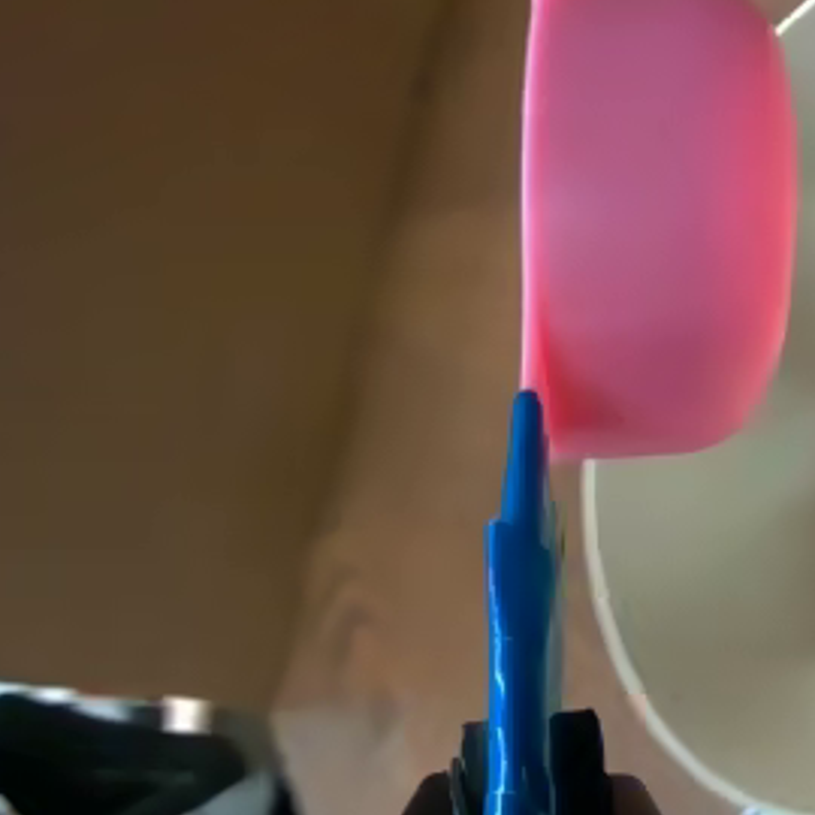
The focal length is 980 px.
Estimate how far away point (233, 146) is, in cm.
84.4
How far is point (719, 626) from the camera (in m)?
0.241
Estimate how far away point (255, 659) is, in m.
0.972
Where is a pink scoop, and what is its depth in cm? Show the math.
Pixel: (659, 137)
Endpoints: (523, 209), (795, 209)
Span in the image = 795 - 523 = 272 px
True span ~ 3.4 cm
Distance from the camera = focal length * true span / span in the image = 980 * 3.4 / 272 = 12.2 cm
